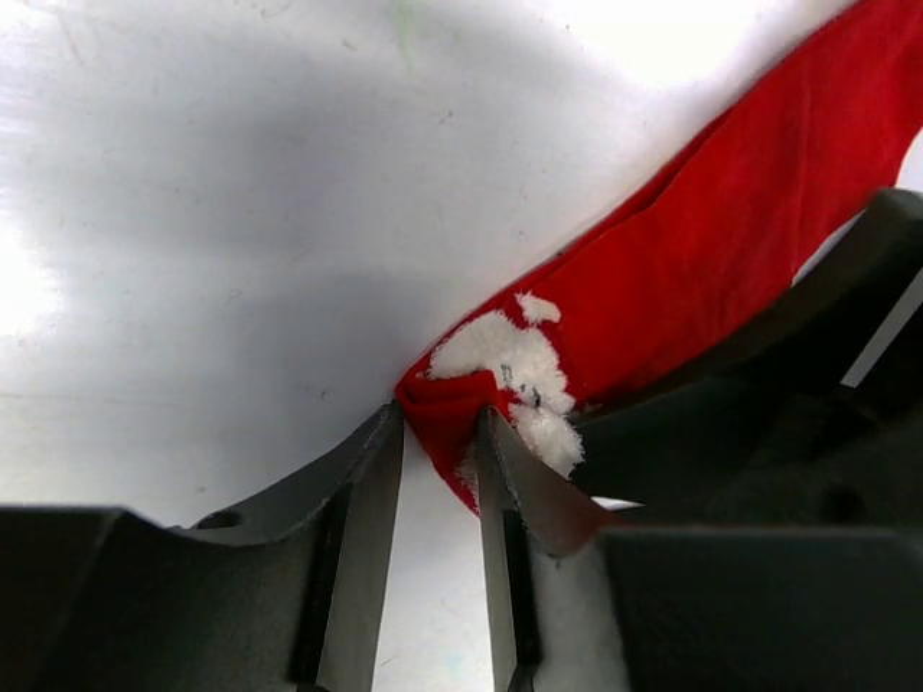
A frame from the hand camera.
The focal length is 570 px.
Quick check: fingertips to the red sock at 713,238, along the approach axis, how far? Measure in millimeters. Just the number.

63

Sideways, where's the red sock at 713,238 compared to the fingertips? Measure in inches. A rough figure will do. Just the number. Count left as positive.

-3

